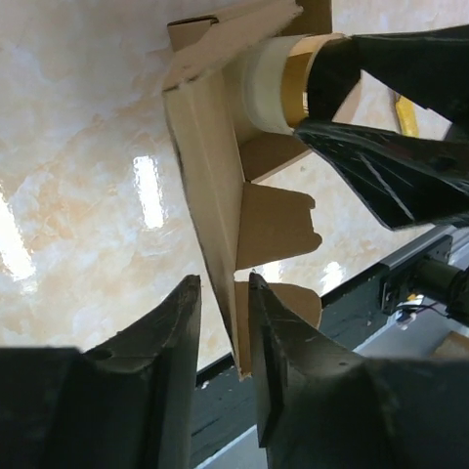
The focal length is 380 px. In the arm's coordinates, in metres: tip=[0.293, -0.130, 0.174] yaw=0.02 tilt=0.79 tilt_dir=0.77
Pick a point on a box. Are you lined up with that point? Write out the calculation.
Box: pixel (249, 224)
Spot straight below the gripper: (91, 198)
Offset right in the picture ~ 0.061 m
Offset up in the picture ~ -0.004 m
Picture right, in the arm's axes = (cos(yaw), sin(yaw)) = (cos(0.02), sin(0.02)) = (1.000, 0.020)
Picture up, in the arm's axes = (-sin(yaw), cos(yaw)) = (-0.020, 1.000)
Move = offset right * picture right + offset up * picture up = 0.061 * (1.000, 0.020) + (-0.004) * (-0.020, 1.000) = (0.061, -0.003) m
Goal = tip + move = (0.293, -0.130) + (0.061, -0.003) = (0.354, -0.133) m
Length of the move = sqrt(0.061**2 + (-0.003)**2) = 0.061 m
Lined up (within 0.02 m)? 0.061 >= 0.02, so no
